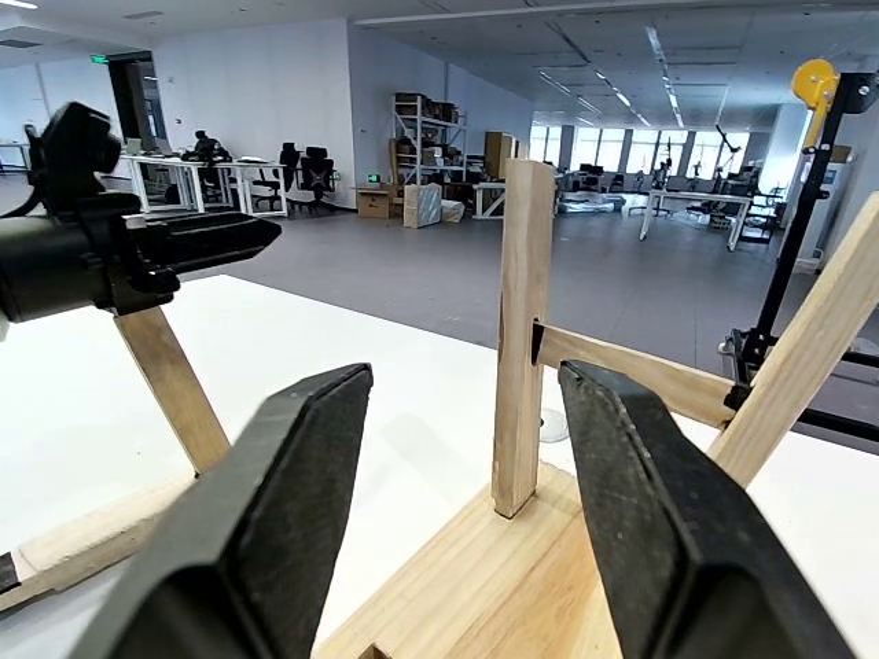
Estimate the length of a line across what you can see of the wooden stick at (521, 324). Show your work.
Physical span ≈ 21.6 cm
Edges: (511, 517), (531, 160)
Span in pixels = √((531 - 511)² + (517 - 160)²) = 358 px
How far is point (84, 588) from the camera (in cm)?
24.3
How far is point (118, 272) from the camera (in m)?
0.218
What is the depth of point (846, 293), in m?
0.152
